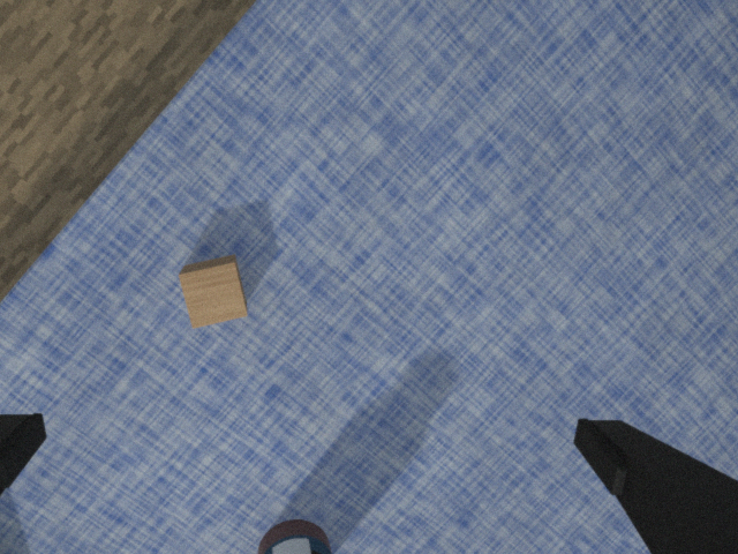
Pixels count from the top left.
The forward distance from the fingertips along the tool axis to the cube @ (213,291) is 16.3 cm.
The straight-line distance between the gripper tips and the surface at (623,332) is 31.1 cm.
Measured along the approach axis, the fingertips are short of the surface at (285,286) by 19.7 cm.
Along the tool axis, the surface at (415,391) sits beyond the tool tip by 19.7 cm.
